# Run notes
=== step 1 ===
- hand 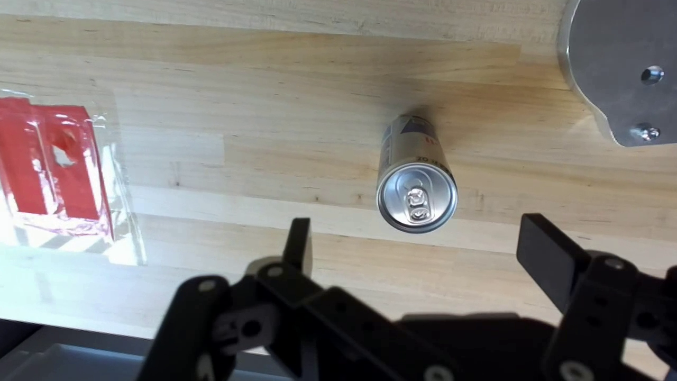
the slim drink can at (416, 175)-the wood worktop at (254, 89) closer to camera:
The slim drink can
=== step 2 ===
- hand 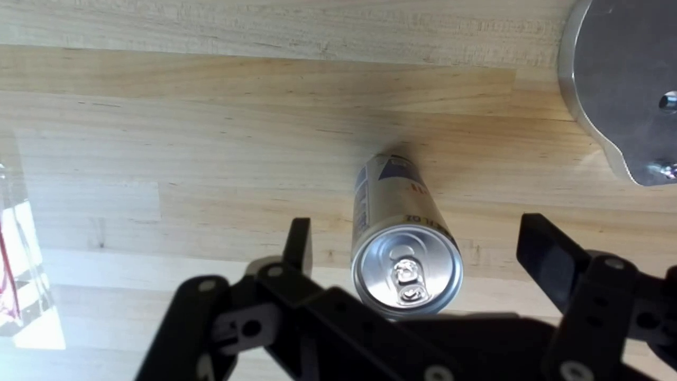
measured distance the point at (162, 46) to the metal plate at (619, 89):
32.4 centimeters
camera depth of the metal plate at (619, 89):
26.4 centimeters
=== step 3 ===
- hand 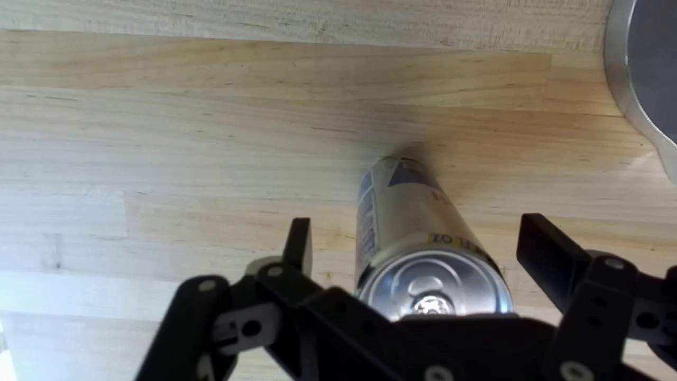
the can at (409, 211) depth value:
16.0 centimeters
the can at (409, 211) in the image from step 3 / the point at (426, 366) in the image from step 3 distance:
9.2 centimeters
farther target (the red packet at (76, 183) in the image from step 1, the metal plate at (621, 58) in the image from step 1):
The red packet
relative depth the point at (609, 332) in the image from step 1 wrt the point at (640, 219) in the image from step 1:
-29.1 centimeters
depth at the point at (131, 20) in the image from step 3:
23.9 centimeters
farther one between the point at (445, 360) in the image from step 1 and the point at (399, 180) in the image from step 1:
The point at (399, 180) in the image from step 1
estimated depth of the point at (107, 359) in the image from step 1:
116.8 centimeters
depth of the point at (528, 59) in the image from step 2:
27.5 centimeters
